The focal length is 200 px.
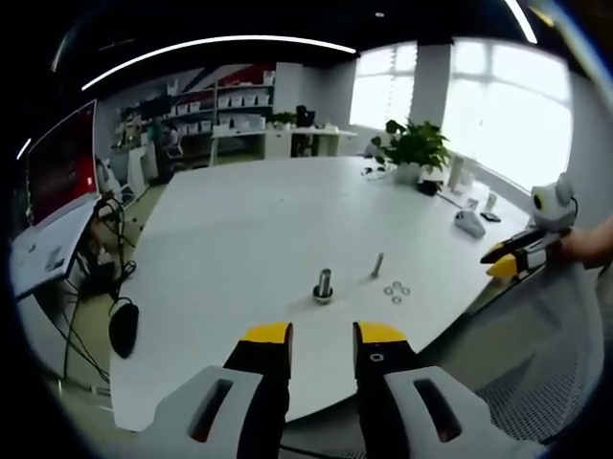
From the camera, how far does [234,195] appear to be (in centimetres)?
69.9

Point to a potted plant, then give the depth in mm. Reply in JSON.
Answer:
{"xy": [414, 148], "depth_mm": 877}

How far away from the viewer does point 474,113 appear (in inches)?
65.49

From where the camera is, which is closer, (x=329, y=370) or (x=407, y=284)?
(x=329, y=370)

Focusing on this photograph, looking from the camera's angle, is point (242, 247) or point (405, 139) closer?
point (242, 247)

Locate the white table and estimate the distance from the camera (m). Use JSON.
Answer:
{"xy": [249, 220], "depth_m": 0.564}

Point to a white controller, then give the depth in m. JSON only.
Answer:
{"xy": [466, 222], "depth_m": 0.614}

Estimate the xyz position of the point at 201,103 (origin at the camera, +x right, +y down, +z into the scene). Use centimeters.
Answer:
(-293.7, -322.2, 361.5)

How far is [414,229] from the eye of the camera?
601 mm

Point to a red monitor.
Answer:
(57,158)

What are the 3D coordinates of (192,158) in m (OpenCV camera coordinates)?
(-3.076, -1.827, 3.960)

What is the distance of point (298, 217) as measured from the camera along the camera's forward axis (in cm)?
59.6

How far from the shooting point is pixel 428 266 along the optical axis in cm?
45.3

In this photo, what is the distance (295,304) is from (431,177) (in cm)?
106.5

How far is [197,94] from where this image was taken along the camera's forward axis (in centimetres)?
344.8

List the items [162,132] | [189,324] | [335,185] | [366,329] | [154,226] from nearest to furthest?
[366,329] < [189,324] < [154,226] < [335,185] < [162,132]

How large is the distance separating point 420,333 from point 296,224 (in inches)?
16.39

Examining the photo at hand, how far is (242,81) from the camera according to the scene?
384.3 centimetres

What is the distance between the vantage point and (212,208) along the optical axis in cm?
60.8

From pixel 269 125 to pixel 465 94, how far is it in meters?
3.119

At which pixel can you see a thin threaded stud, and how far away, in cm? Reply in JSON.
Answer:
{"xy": [377, 265], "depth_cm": 39.3}

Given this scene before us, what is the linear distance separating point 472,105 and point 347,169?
89.25 inches
